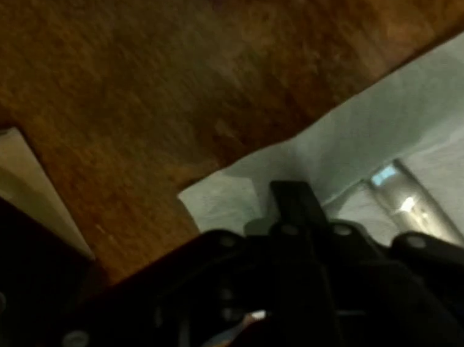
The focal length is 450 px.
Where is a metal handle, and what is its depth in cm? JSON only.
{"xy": [417, 204], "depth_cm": 16.9}
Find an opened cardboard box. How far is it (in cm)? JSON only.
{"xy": [18, 186], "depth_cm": 19.1}
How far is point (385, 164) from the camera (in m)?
0.167
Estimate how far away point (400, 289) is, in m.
0.094
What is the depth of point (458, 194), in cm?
16.9
